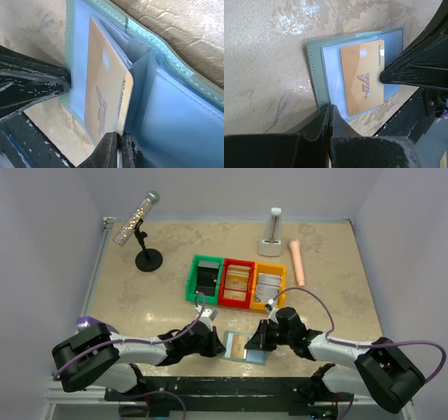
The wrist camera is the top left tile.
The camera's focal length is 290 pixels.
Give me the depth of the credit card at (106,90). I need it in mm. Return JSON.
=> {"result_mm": 153}
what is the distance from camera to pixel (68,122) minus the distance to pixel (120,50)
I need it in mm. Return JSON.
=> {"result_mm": 104}
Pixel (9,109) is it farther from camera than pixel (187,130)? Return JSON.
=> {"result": true}
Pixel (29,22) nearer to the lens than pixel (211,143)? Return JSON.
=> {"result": false}
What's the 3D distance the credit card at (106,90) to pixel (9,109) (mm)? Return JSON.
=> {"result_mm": 91}
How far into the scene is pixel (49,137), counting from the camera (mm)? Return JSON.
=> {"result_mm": 280}
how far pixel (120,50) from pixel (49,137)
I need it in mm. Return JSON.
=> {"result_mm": 174}
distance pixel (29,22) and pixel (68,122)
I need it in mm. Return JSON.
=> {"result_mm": 89}
